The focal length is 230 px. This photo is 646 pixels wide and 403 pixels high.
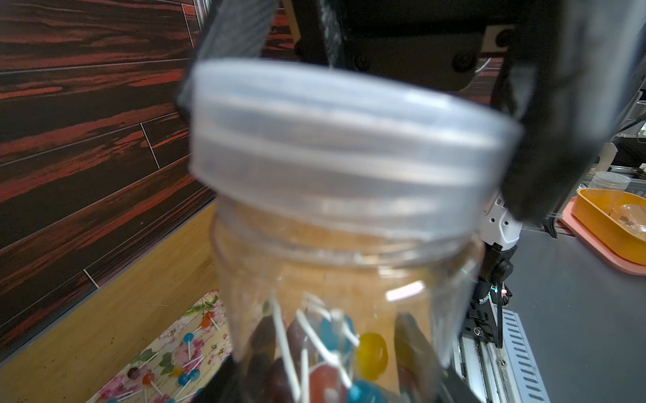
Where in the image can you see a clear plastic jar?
(350, 272)

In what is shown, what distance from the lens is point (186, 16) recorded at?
1.916 feet

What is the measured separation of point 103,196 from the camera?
0.470m

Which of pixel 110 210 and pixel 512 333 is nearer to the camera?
pixel 512 333

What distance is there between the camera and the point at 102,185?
0.466 metres

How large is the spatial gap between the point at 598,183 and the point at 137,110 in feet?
3.898

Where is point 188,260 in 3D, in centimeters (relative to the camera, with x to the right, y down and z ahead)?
(-34.1, 12.7, 53.8)

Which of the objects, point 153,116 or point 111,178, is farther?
point 153,116

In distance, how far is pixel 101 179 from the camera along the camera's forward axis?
0.463 meters

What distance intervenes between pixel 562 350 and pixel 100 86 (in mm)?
958

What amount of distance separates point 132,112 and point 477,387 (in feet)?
2.678

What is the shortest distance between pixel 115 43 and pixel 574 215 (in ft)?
3.885

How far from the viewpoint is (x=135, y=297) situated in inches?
18.14

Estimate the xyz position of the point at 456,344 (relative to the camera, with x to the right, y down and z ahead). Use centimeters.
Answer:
(21.8, 22.9, 39.5)

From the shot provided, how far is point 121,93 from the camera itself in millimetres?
474

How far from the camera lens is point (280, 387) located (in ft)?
0.200

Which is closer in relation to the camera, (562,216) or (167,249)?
(167,249)

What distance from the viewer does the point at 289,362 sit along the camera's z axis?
0.069m
